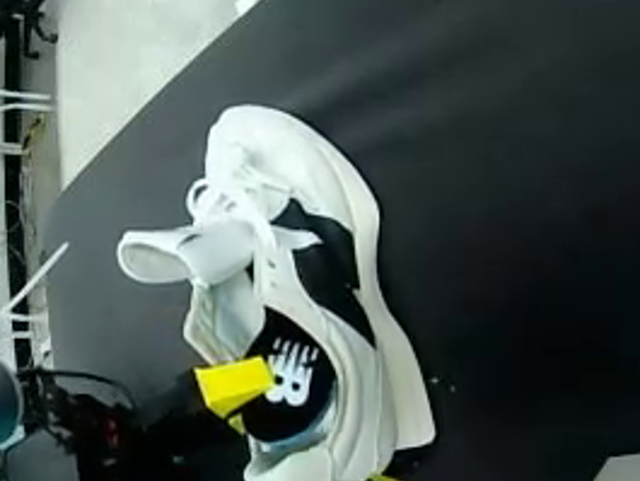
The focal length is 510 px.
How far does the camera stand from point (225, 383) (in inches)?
10.38

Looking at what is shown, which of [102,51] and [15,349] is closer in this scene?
[102,51]

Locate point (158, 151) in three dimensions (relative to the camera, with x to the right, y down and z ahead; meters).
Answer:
(-0.178, -0.104, 0.549)

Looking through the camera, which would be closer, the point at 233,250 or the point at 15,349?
the point at 233,250

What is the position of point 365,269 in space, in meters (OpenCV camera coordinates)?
(0.030, 0.018, 0.335)

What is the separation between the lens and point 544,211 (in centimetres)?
27.9

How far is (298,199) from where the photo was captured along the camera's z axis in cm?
33.2

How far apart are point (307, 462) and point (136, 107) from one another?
2.10 meters

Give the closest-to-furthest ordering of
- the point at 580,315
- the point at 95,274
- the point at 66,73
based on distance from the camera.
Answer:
the point at 580,315
the point at 95,274
the point at 66,73

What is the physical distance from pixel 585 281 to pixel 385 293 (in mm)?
141

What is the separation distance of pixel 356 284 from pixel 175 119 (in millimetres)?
313

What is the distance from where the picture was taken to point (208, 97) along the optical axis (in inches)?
19.36

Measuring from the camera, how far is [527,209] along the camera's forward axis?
0.29 meters

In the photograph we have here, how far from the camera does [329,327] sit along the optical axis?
282mm

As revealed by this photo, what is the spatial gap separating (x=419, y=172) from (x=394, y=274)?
0.07 meters

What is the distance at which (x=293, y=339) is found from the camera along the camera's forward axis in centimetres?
28.7

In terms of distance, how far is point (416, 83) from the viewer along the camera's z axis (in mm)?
338

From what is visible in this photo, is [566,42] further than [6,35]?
No

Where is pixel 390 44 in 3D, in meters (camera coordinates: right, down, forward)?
(0.058, -0.141, 0.352)

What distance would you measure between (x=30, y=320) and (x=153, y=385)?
9.405 feet

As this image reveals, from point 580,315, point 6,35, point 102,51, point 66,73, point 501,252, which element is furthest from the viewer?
point 6,35

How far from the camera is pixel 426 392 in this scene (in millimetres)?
313

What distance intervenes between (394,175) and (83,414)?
25.1cm
